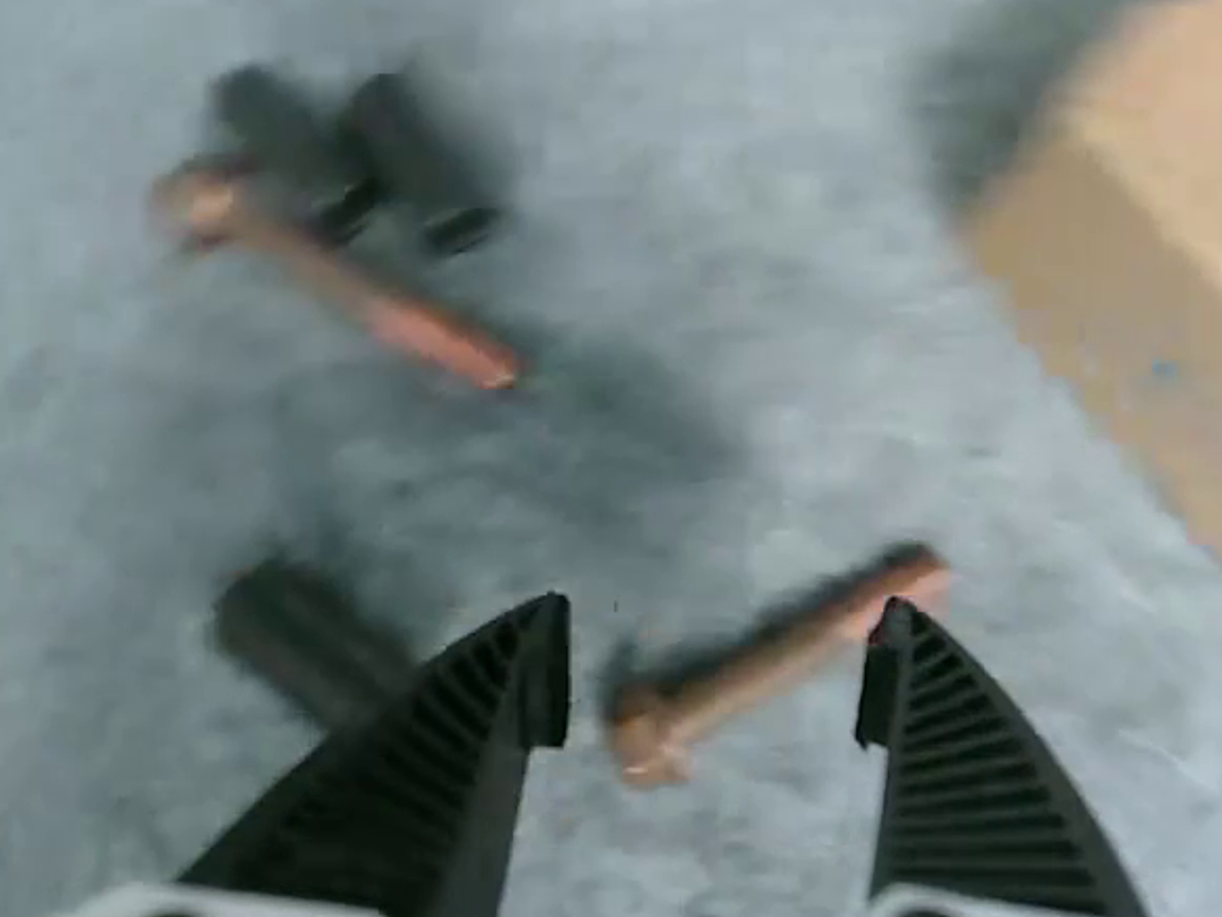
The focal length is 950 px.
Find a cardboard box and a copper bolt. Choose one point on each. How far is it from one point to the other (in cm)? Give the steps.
Cardboard box: at (1130, 234), depth ~ 16.9 cm
Copper bolt: at (205, 200), depth ~ 18.5 cm
Difference across the image ~ 17.2 cm
Depth difference = 18.5 - 16.9 = 1.6 cm
Straight-line distance = sqrt(difference across the image**2 + depth difference**2) = sqrt(17.2**2 + 1.6**2) = 17.3 cm
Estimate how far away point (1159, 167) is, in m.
0.158
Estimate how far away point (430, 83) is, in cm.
20.2
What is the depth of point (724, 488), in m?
0.186
